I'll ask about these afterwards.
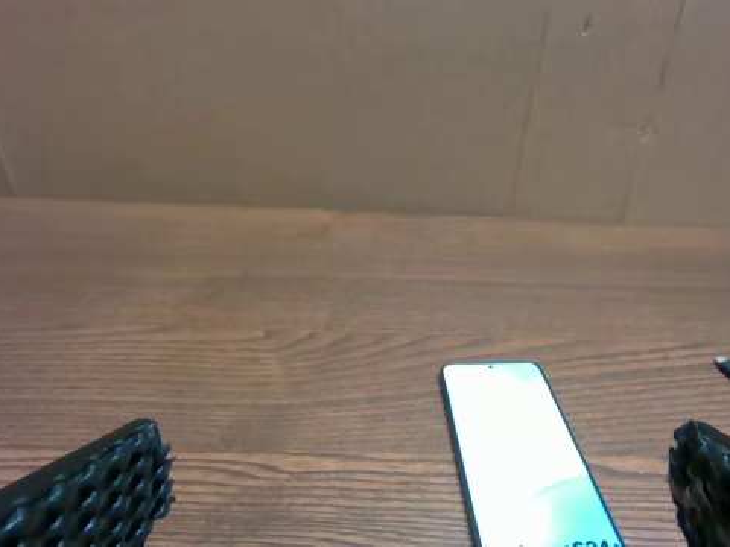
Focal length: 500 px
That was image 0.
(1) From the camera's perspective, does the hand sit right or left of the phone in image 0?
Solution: left
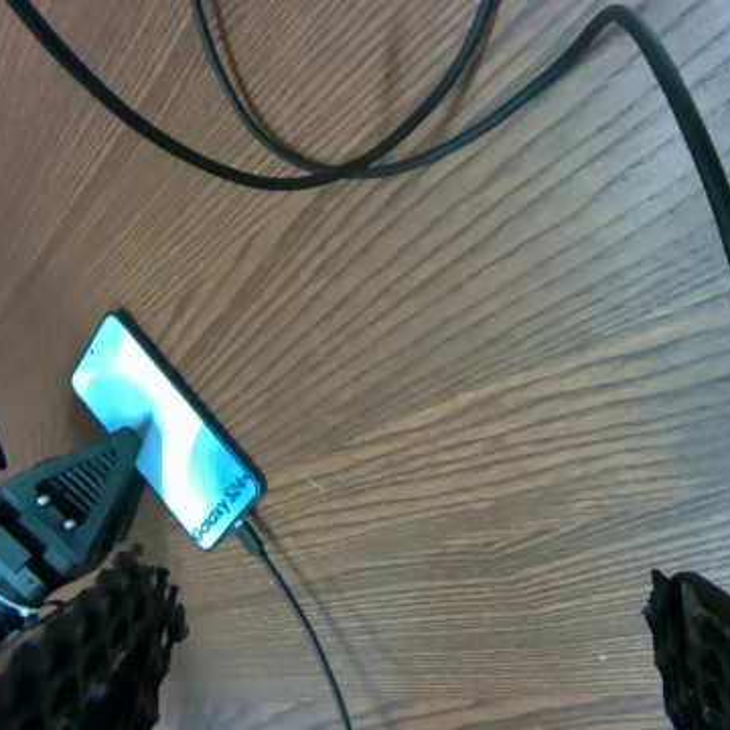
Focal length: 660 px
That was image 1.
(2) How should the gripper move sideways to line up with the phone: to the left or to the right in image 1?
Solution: left
